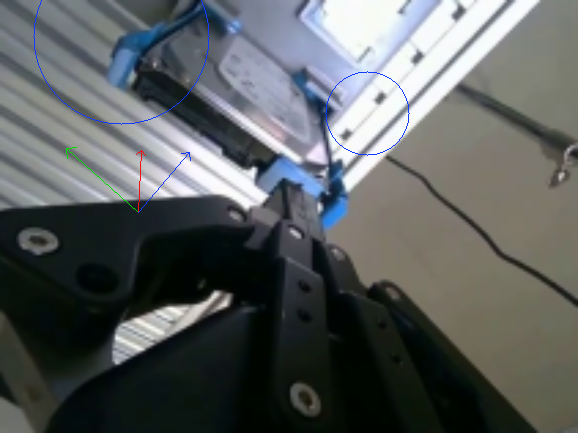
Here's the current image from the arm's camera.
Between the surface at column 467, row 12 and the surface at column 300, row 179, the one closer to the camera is the surface at column 300, row 179.
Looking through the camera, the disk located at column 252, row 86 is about 0.20m away.
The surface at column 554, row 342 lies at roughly 1.74m from the camera.
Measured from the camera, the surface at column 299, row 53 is 0.29m away.
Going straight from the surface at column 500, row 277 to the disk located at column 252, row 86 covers 1.57m.
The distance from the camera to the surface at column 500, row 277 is 1.51m.
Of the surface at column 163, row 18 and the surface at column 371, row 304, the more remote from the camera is the surface at column 163, row 18.
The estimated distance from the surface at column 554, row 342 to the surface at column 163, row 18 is 2.03m.
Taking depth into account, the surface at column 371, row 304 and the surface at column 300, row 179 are 0.09m apart.
